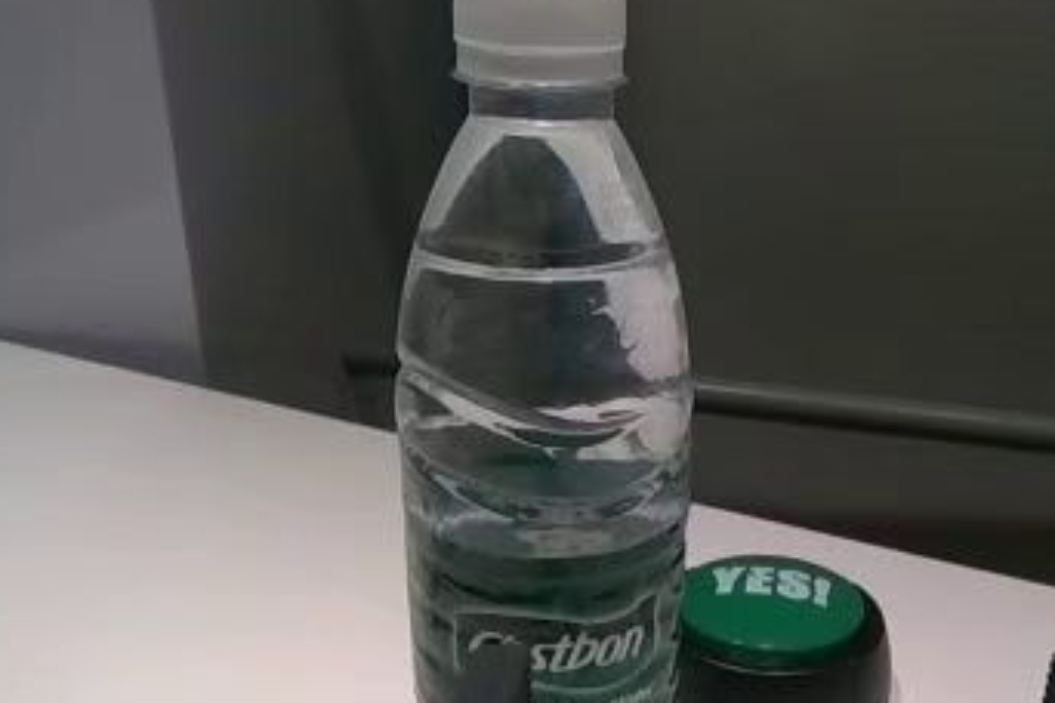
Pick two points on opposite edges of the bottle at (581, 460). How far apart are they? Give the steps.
Physical size: about 5.9 cm
Edge pixels: (405, 460), (686, 460)
Size in the image = 686 - 405 = 281 px
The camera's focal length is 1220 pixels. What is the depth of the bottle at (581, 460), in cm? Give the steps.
Depth = focal length * physical size / size in the image = 1220 * 5.9 / 281 = 25.6 cm
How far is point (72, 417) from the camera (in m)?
0.622
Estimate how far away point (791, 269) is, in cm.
96.7
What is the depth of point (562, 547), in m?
0.251
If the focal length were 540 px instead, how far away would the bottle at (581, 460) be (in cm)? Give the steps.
Depth = focal length * physical size / size in the image = 540 * 5.9 / 281 = 11.3 cm
